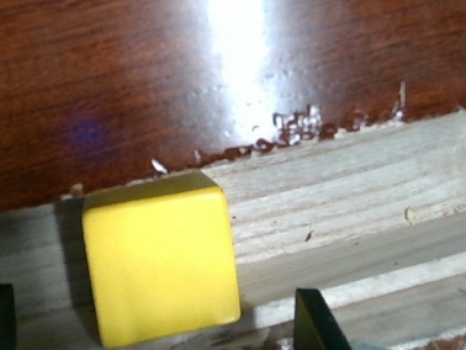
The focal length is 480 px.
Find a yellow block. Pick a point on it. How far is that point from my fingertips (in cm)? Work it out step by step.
Where the fingertips would meet: pixel (159, 300), depth ≈ 16.4 cm
Yellow block: pixel (158, 236), depth ≈ 16.2 cm
Ahead = object depth - fingertip depth = 16.2 - 16.4 = -0.2 cm
Right of the fingertips ≈ 0.0 cm
Down from the fingertips ≈ -2.3 cm
Straight-line distance = sqrt(ahead^2 + right^2 + down^2) = sqrt((-0.2)^2 + 0.0^2 + (-2.3)^2) = 2.3 cm
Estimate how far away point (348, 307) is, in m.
0.183
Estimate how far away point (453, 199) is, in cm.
23.4
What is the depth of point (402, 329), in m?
0.168
